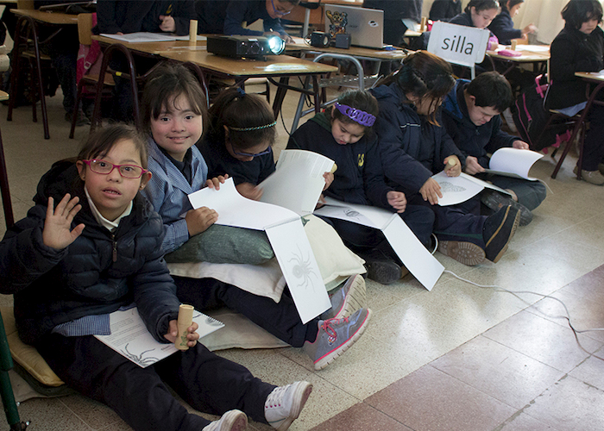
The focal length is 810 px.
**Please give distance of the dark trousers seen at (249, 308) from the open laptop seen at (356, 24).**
2.20 m

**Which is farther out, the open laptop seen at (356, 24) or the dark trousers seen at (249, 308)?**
the open laptop

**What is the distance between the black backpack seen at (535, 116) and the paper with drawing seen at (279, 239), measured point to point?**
2.53 m

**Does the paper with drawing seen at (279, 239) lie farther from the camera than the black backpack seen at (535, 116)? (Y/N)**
N

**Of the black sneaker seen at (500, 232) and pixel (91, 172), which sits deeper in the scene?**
the black sneaker seen at (500, 232)

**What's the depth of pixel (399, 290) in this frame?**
2.68 m

